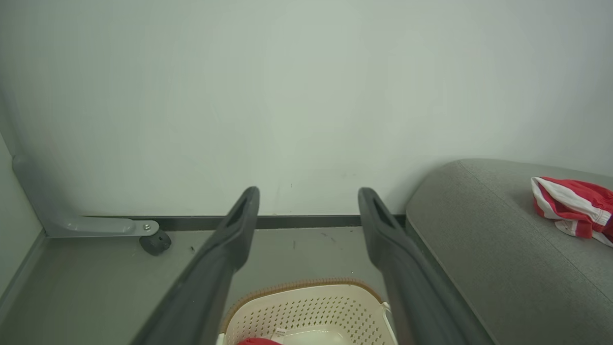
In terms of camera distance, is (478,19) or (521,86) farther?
(521,86)

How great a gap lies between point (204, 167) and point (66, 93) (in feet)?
0.848

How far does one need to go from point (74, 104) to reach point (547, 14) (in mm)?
957

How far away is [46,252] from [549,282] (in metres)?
1.010

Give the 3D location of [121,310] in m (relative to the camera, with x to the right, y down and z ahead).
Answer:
(-0.362, 0.270, 0.451)

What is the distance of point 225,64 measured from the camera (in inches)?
17.16

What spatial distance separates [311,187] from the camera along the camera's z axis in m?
0.657

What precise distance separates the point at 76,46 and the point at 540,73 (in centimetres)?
97.5

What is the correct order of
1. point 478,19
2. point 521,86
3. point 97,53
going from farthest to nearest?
point 521,86, point 478,19, point 97,53

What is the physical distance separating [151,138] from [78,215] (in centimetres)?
26.5

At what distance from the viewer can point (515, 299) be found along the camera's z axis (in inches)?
17.34

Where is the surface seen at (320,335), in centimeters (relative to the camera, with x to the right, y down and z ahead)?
(3.2, 35.1, 50.3)

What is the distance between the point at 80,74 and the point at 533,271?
0.866 metres

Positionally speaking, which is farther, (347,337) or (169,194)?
(169,194)

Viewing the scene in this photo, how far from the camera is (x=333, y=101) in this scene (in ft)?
1.720

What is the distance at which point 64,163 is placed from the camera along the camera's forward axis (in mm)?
462

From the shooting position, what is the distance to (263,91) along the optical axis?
0.479 m

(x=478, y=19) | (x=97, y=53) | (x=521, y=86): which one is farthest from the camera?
(x=521, y=86)

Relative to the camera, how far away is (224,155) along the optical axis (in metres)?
0.539

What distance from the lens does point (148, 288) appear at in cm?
49.8

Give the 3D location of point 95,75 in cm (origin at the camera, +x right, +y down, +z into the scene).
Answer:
(-34.4, -15.8, 39.5)

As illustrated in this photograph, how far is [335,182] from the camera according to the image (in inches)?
26.23
